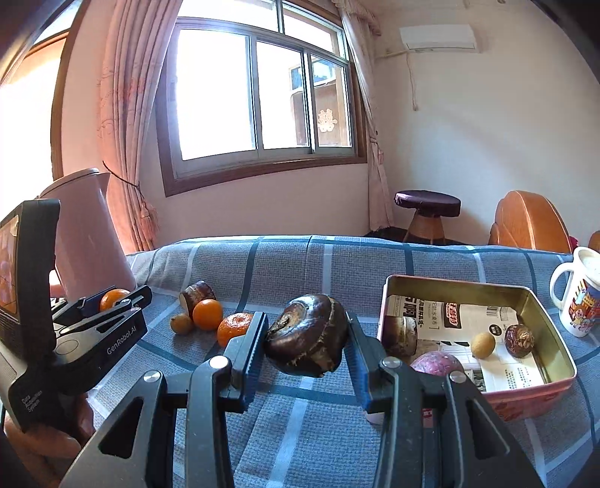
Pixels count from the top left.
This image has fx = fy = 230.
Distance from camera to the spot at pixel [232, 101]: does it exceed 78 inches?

Nope.

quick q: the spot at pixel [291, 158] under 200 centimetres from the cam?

Yep.

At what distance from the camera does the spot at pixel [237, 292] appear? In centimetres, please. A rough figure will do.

Approx. 30 centimetres.

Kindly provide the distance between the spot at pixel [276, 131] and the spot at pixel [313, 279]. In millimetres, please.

Approx. 1444 millimetres.

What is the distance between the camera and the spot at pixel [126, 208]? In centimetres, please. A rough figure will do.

Approx. 71 centimetres.

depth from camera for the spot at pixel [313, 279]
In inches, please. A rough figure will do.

Approx. 11 inches.

